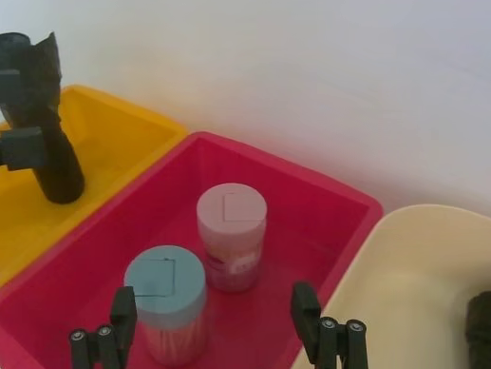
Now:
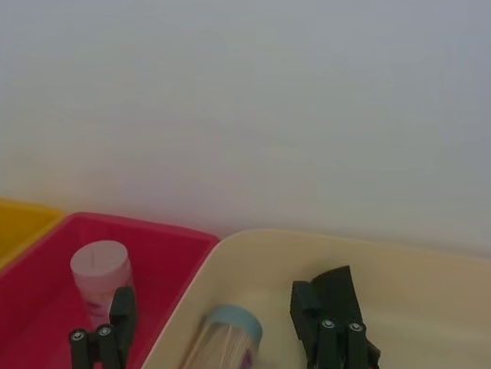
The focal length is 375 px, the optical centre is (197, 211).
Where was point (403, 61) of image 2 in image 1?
out of view
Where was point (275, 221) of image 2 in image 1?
[463, 193]
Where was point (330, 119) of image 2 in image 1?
out of view
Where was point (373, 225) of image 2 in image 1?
out of view
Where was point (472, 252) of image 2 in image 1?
out of view
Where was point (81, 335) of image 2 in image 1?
on the gripper
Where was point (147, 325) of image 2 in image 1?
[268, 287]
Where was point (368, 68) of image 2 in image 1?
out of view
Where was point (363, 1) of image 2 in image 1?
out of view
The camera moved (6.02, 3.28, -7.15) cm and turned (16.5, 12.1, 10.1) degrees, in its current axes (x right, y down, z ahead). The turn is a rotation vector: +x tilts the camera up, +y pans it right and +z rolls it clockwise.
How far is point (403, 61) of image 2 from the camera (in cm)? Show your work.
Match in image 1: out of view, so can't triangulate
Estimated depth ≈ 27.3 cm
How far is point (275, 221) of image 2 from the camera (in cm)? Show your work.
Match in image 1: (463, 193)
Lens distortion: small
Without the rotation = (463, 193) rotated by (-16.5, -12.1, -10.1) degrees = (363, 263)
Parallax in x = 363 − 275 = 88 px
Pixels from centre = 363 − 197 = 166 px
Depth = (focal length × move right − pixels from centre × move ahead) ÷ parallax = (375 × 6.02 − 166 × (-7.15)) ÷ 88 = (2257.5 − (-1186.9)) ÷ 88 = 3444.4 ÷ 88 = 39.1 cm
